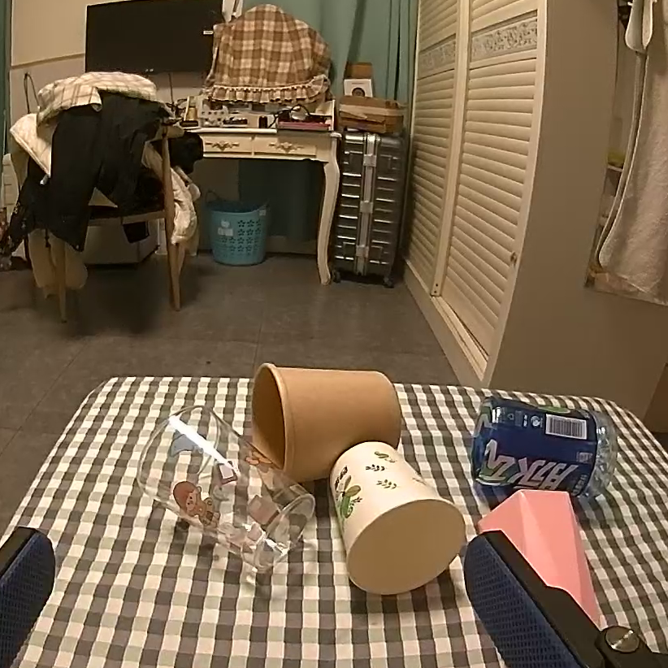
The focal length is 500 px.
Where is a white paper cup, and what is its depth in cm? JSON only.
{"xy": [401, 533], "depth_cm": 25.4}
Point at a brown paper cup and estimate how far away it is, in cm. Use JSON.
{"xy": [310, 416], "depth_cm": 31.7}
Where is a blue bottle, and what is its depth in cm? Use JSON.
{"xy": [522, 445], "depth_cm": 31.7}
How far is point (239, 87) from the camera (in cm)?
204.2
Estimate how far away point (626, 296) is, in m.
1.039
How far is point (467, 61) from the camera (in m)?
1.395
